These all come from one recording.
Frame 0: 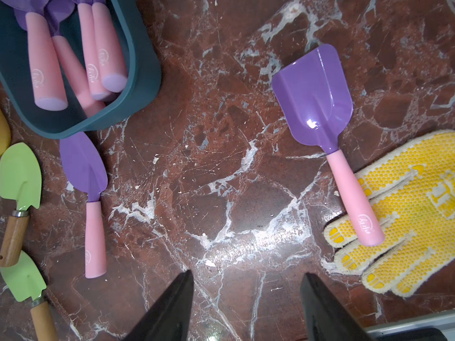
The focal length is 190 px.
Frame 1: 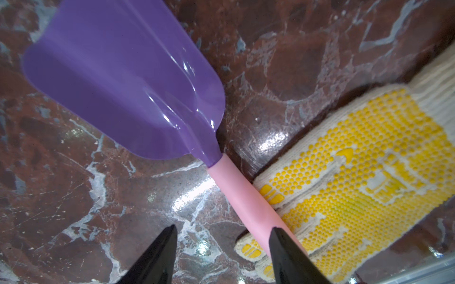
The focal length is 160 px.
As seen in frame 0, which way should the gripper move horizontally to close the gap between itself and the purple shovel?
right

